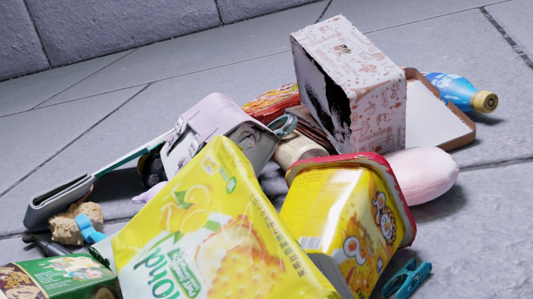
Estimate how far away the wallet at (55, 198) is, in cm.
84.9
